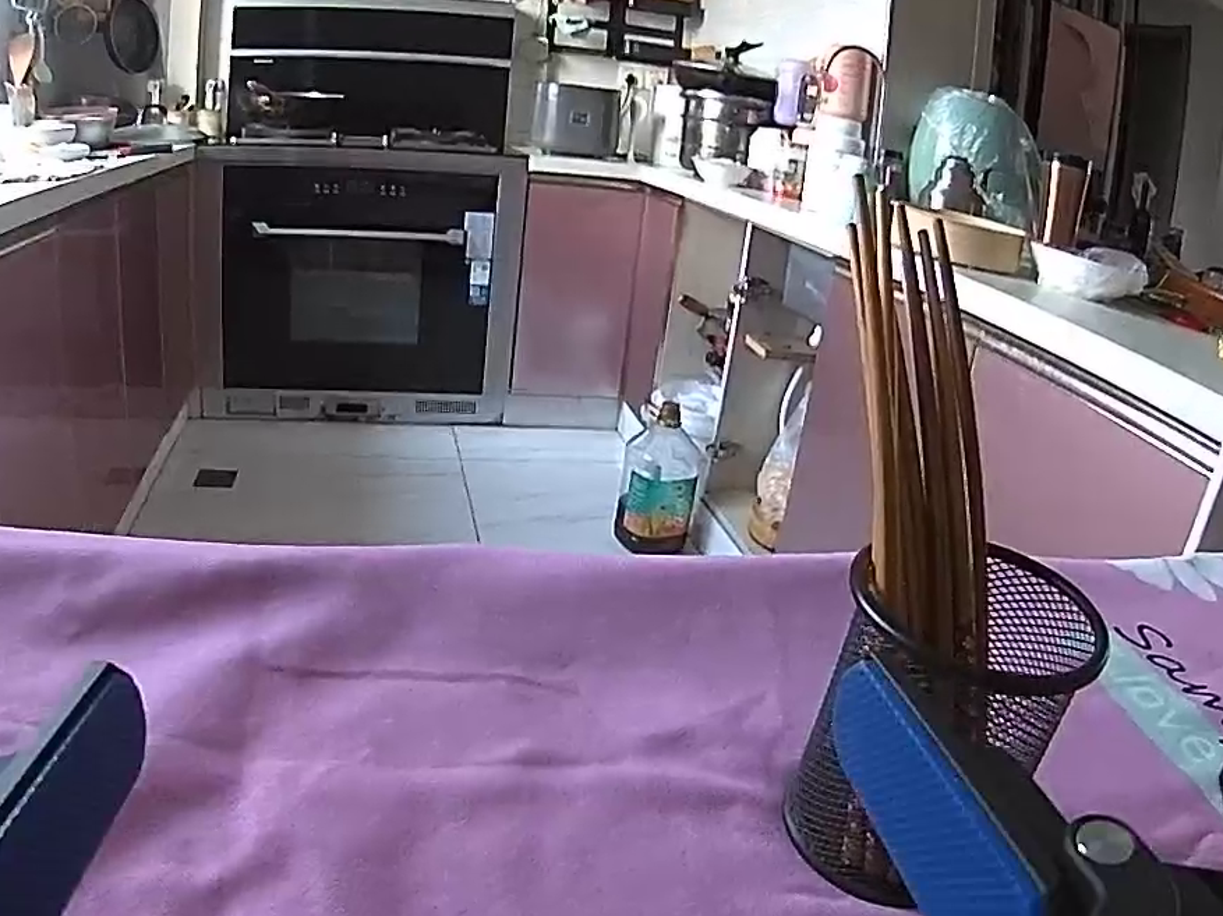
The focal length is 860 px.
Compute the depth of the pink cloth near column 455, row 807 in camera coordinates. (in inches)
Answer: about 10.3 in
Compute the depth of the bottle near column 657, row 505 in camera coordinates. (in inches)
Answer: about 72.9 in
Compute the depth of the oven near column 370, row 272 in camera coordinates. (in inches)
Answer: about 91.3 in
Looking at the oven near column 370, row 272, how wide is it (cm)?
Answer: about 82.7 cm
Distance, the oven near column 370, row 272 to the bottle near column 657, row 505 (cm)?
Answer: about 102.7 cm
